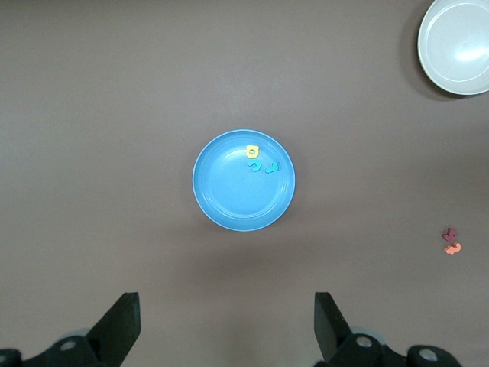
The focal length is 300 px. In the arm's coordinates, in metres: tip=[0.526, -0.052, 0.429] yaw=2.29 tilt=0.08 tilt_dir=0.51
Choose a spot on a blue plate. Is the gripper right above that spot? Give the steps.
Blue plate: pixel (243, 183)
Where the gripper would land: (245, 182)
Gap right in the image ~ -0.003 m
Gap up in the image ~ -0.001 m
Image right, in the arm's axes = (cos(yaw), sin(yaw)) = (cos(2.29), sin(2.29)) = (-0.659, 0.752)
Image up, in the arm's axes = (-sin(yaw), cos(yaw)) = (-0.752, -0.659)
Move = gap right * image right + gap up * image up = -0.003 * (-0.659, 0.752) + (-0.001) * (-0.752, -0.659) = (0.003, -0.002) m
New position = tip + move = (0.526, -0.052) + (0.003, -0.002) = (0.529, -0.054) m
Distance to move = sqrt(0.003**2 + (-0.002)**2) = 0.004 m
Lined up (within 0.02 m)? 0.004 < 0.02, so yes
